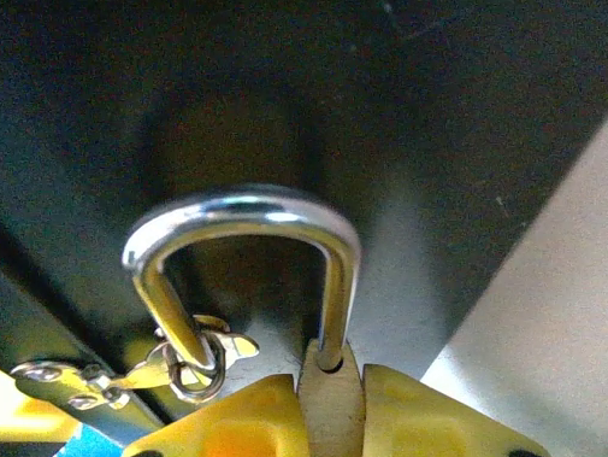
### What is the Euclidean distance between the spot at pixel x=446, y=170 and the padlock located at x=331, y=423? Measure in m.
Around 0.04 metres.

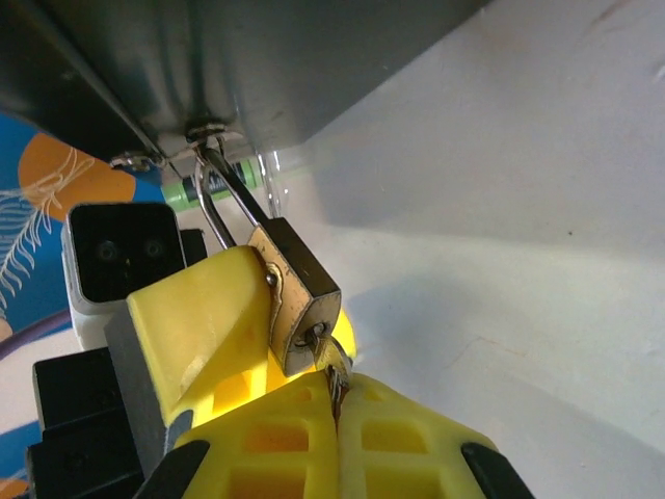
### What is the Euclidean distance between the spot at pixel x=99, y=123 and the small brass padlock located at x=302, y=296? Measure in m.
Around 0.06 metres.

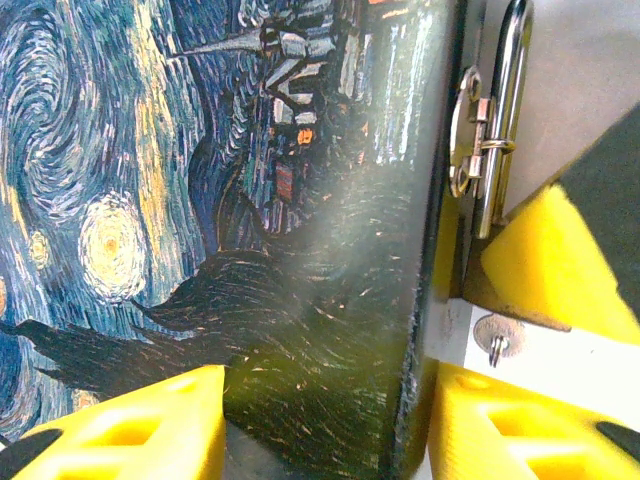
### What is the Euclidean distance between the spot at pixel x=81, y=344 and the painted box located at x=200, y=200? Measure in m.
Around 0.07 metres.

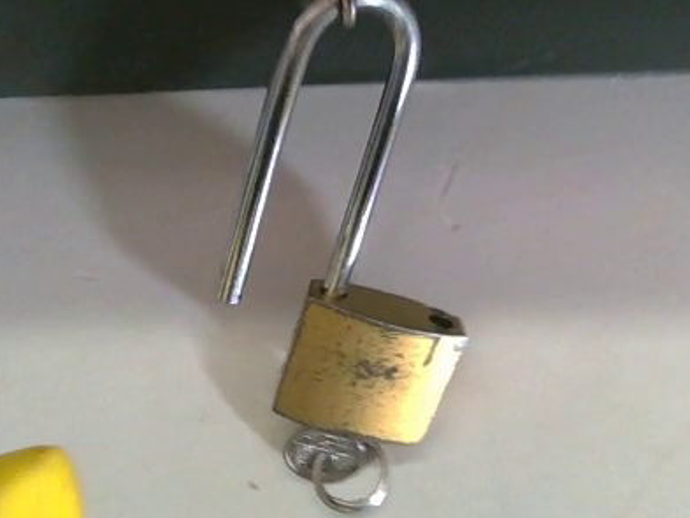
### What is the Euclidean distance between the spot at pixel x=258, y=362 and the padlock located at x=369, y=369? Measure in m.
Around 0.03 metres.

